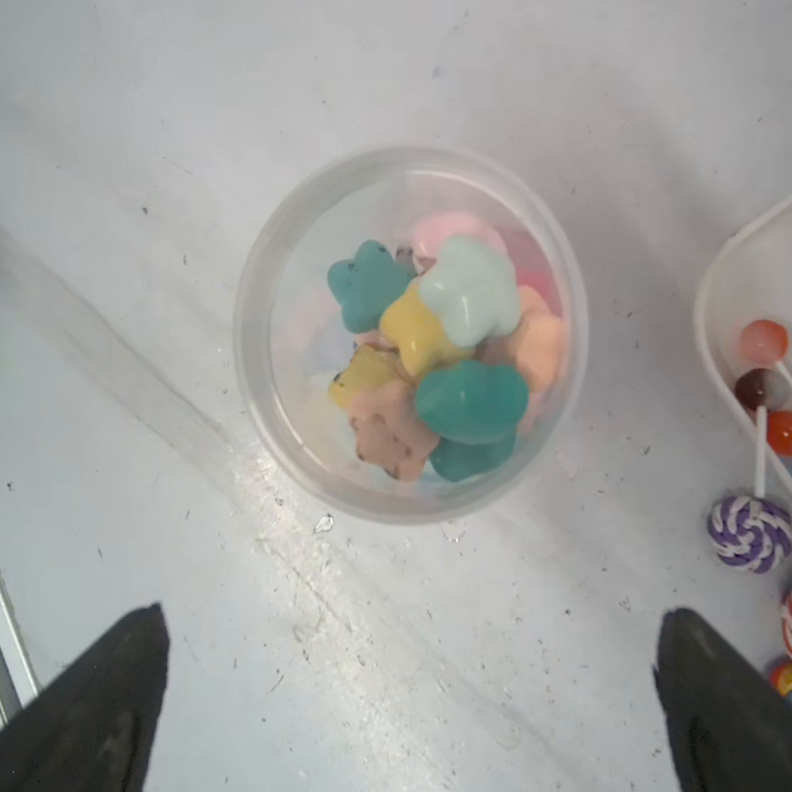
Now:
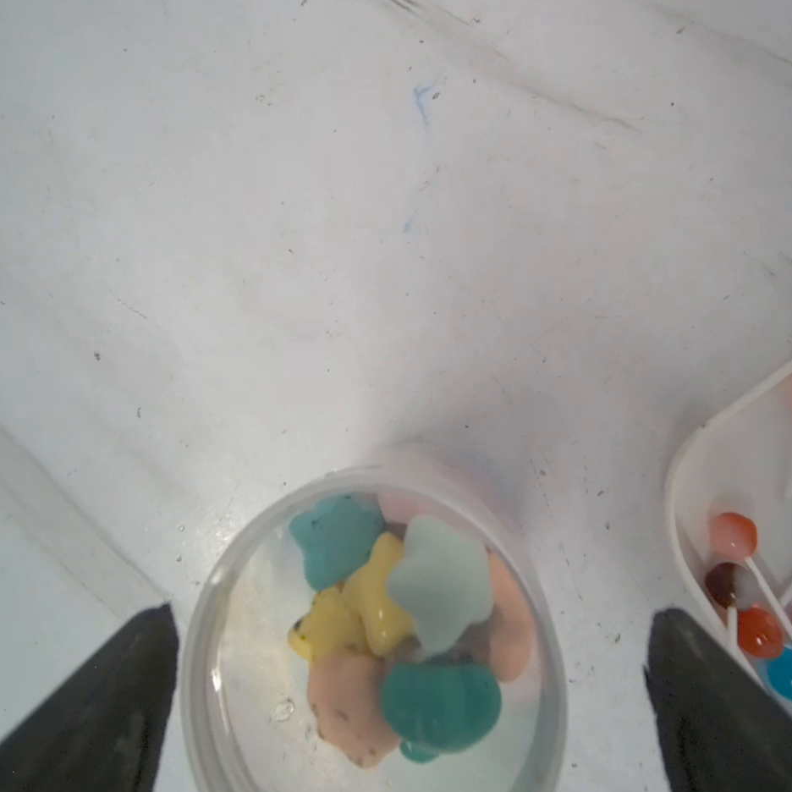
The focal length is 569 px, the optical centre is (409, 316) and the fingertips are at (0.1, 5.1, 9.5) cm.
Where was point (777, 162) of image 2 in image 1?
out of view
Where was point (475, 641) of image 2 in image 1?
[501, 352]
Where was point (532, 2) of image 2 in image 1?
out of view
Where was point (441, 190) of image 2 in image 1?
[470, 34]
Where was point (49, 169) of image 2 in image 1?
[95, 42]
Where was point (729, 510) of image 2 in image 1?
[761, 318]
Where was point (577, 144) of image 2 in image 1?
out of view
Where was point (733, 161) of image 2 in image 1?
out of view
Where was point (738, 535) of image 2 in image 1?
[769, 341]
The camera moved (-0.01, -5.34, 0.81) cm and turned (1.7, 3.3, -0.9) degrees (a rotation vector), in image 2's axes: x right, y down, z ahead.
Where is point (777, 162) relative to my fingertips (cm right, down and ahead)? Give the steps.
Match in image 1: out of view, so can't triangulate
Depth ≈ 21.6 cm
Right of the camera ≈ 14.0 cm
Down from the camera ≈ -5.4 cm
From the fingertips = (right, down, depth) − fingertips = (14.0, -5.4, 21.6) − (0.1, 5.1, 9.5) = (13.9, -10.5, 12.1) cm
Between the fingers? no
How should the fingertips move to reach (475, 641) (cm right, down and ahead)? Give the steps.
Match in image 1: (501, 352)
Lens distortion: small
Corrected for the turn = (501, 352) rotated by (-1.7, -3.3, 0.9) degrees = (467, 370)
Disparity in y = 370 − 641 = -271 px
Pixels from centre = 370 − 316 = 54 px
Depth = (focal length × move down − pixels from centre × move ahead) ÷ disparity = (569 × (-5.34) − 54 × 0.81) ÷ (-271) = (-3038.46 − 43.74) ÷ (-271) = -3082.2 ÷ (-271) = 11.4 cm
Right of the camera ≈ 1.3 cm
Down from the camera ≈ 6.1 cm
From the fingertips = (right, down, depth) − fingertips = (1.3, 6.1, 11.4) − (0.1, 5.1, 9.5) = (1.2, 1.0, 1.9) cm
Between the fingers? maybe
